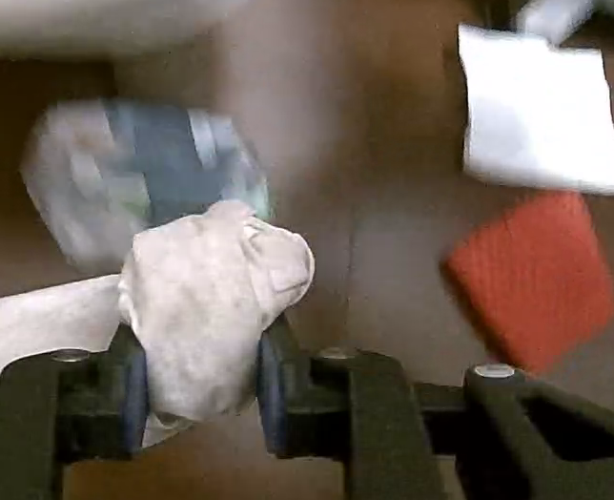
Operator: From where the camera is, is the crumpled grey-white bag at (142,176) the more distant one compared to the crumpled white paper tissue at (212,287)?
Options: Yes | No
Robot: Yes
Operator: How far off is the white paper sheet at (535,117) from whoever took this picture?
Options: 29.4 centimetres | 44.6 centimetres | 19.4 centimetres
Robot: 44.6 centimetres
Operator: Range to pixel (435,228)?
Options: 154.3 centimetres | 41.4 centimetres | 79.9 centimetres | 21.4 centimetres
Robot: 41.4 centimetres
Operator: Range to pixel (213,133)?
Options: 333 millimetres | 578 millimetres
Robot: 333 millimetres
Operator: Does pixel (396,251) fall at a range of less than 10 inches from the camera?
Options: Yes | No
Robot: No
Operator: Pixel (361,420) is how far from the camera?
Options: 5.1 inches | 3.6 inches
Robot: 3.6 inches
